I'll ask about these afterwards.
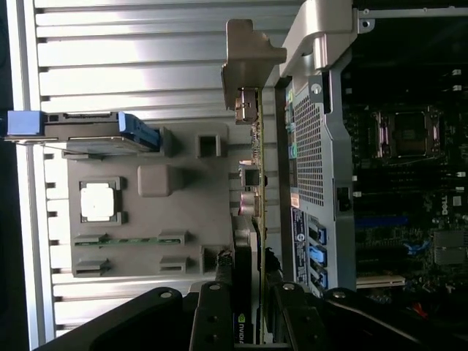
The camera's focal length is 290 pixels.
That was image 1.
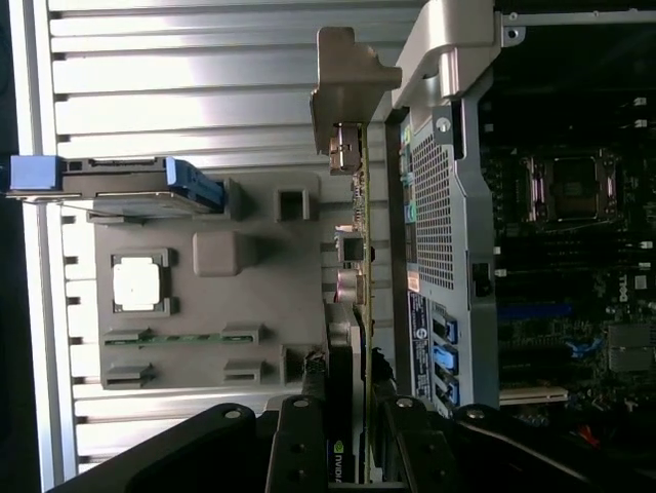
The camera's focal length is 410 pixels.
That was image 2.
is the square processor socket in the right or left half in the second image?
right
